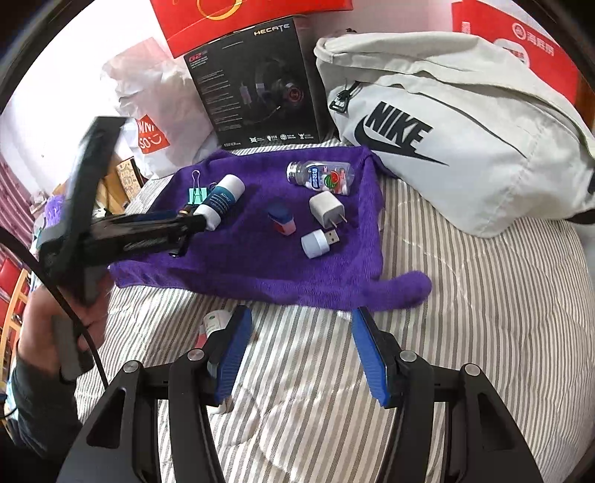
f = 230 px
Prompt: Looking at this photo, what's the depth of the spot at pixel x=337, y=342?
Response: About 17.8 centimetres.

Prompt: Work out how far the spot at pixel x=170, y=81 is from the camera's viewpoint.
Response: About 27.7 centimetres.

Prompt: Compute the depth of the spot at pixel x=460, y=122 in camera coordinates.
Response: About 14.5 centimetres.

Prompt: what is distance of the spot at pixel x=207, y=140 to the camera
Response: About 40.6 centimetres.

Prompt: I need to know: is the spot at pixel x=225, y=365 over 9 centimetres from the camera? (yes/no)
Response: No.

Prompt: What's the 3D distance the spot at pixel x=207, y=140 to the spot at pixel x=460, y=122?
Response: About 44.4 centimetres.

